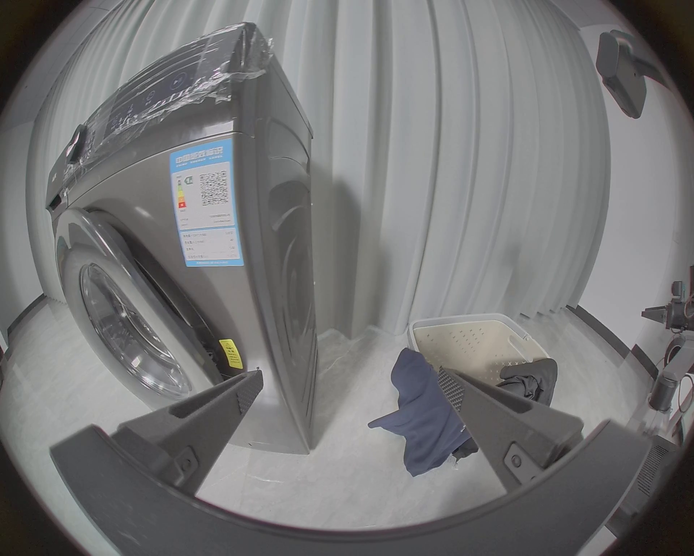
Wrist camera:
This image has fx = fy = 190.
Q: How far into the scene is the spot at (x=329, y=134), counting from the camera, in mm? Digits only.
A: 569
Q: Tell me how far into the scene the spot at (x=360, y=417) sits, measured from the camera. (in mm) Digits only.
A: 551
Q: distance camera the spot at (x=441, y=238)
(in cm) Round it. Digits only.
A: 74
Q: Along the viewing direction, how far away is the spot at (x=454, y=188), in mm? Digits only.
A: 634
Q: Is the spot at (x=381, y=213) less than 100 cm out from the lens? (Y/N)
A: Y.
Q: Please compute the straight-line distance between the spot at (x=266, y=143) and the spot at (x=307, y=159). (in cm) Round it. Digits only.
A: 27
